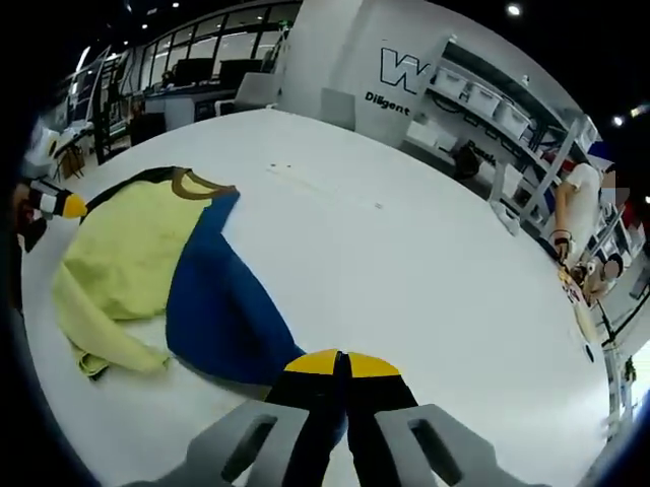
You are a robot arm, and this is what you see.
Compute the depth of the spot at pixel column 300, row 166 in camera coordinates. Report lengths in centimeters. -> 43.1 centimeters
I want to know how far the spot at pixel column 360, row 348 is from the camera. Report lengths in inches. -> 7.7 inches
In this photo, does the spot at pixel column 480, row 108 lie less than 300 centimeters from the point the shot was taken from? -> yes
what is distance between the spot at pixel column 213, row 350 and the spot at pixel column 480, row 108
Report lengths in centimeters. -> 216.8 centimeters
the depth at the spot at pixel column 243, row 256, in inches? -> 9.1 inches
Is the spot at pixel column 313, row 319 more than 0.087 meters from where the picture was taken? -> yes
